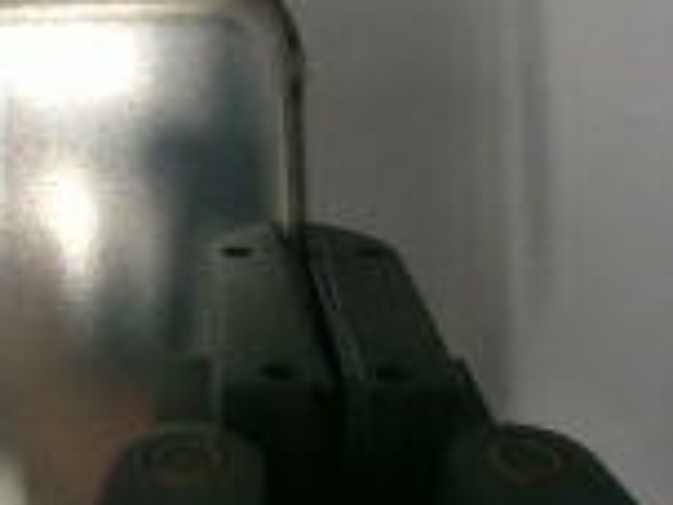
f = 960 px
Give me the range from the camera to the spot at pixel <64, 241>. 13.5 centimeters
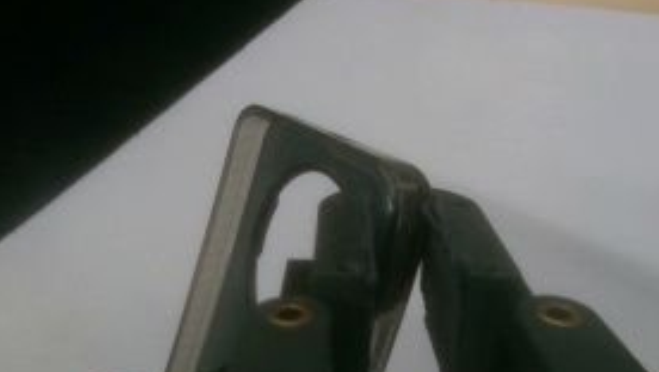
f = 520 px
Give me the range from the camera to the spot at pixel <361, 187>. 11.1 centimeters
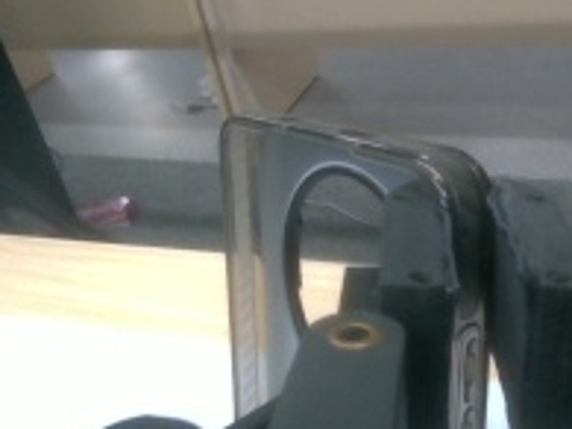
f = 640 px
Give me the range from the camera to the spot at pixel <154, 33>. 178.2 centimeters
